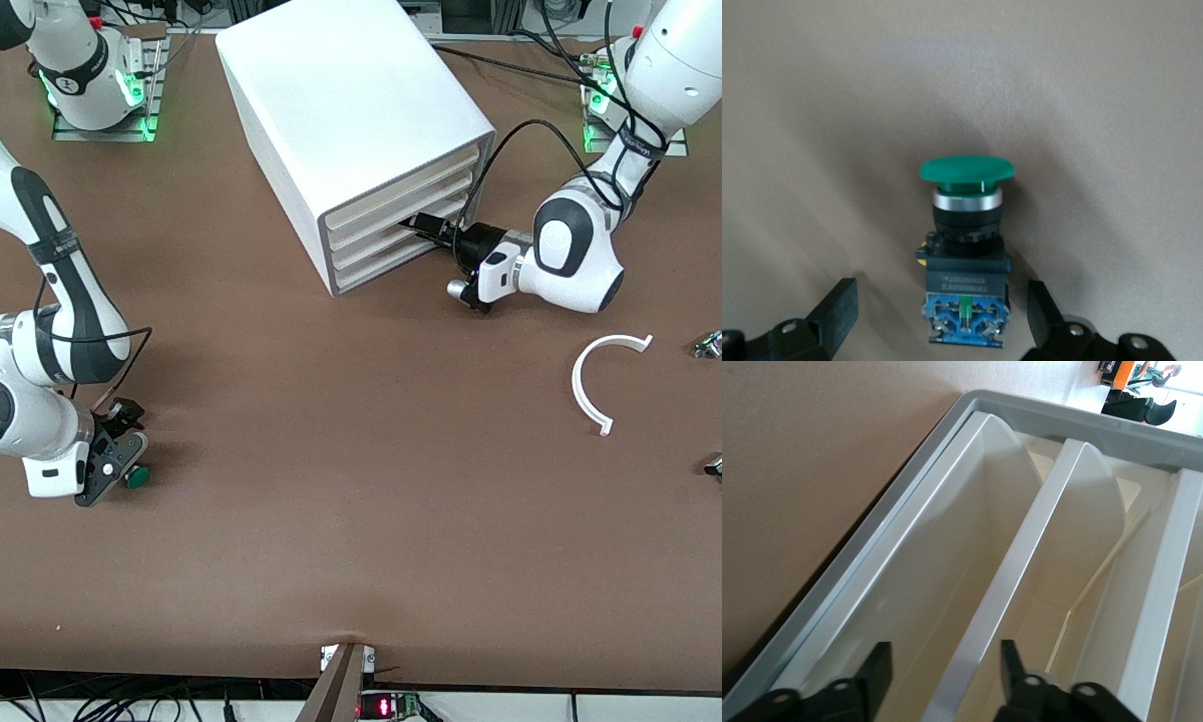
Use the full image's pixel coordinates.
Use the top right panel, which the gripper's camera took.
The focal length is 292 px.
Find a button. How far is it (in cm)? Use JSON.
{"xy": [966, 169], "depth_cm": 11.0}
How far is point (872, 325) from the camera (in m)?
0.16
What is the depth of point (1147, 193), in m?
0.13
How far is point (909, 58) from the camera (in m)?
0.13
